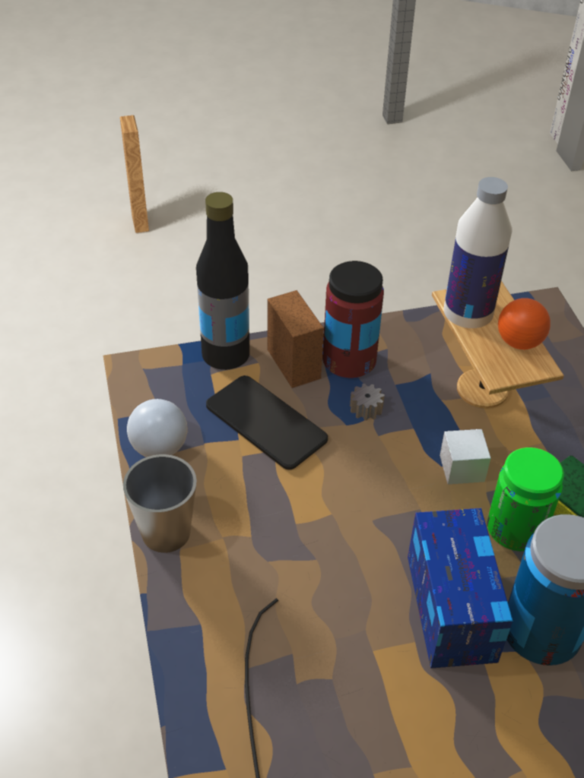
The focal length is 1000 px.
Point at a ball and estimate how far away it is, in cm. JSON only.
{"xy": [524, 324], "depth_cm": 108.0}
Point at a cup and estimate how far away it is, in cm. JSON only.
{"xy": [159, 492], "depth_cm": 105.3}
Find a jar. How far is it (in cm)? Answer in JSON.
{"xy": [352, 318], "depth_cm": 114.3}
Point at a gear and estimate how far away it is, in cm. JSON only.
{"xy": [366, 402], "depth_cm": 116.5}
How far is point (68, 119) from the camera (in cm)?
326.7
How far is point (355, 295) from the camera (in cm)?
112.2
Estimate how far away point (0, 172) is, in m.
3.059
